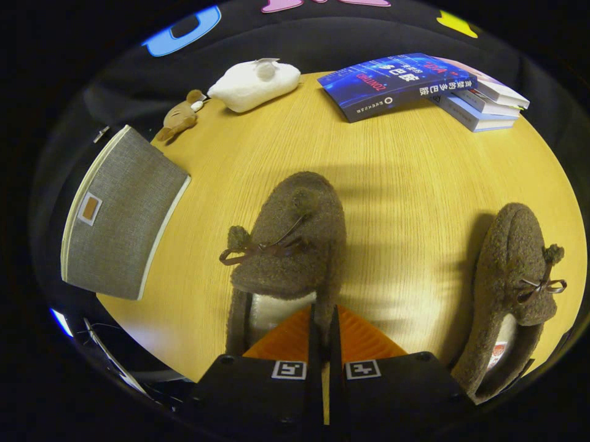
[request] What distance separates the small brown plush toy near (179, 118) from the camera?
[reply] 16.6 in.
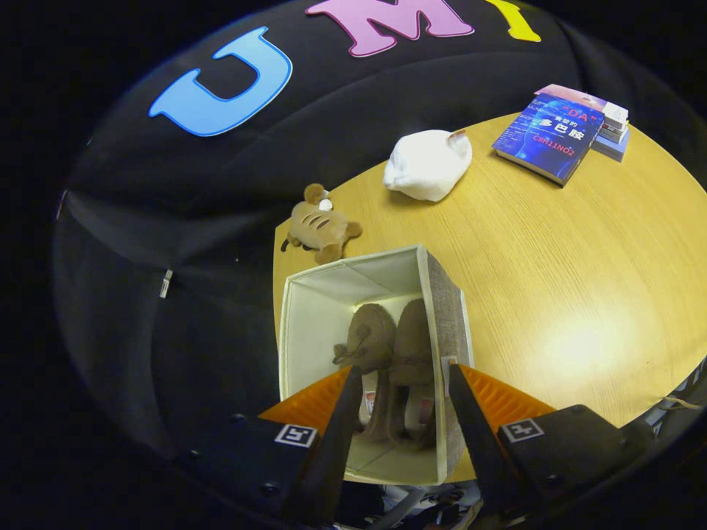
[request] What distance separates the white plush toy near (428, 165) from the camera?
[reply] 13.9 in.
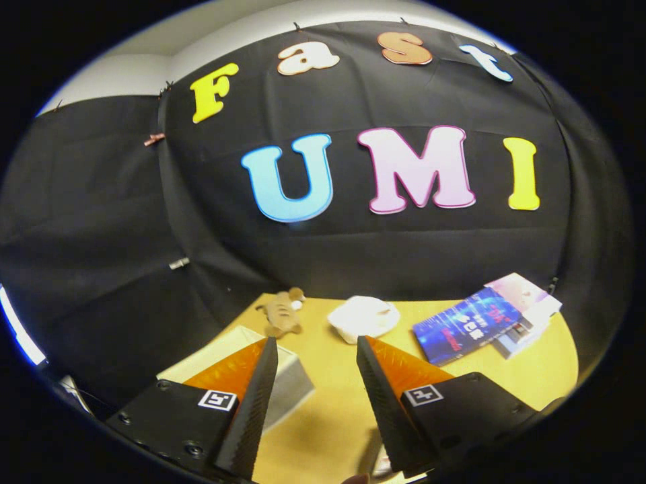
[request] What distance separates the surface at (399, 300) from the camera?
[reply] 30.6 in.
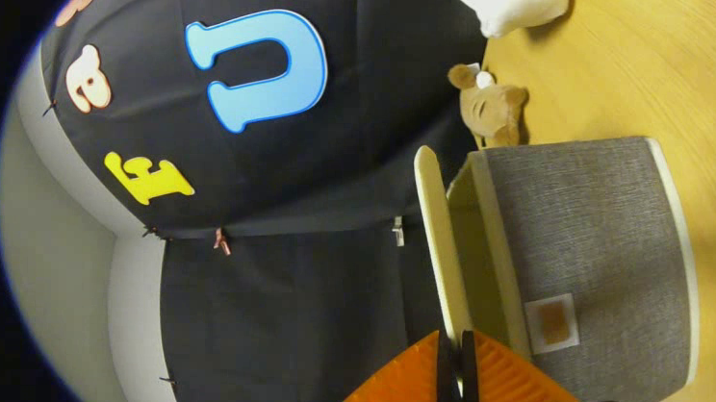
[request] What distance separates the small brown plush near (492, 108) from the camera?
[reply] 17.7 in.
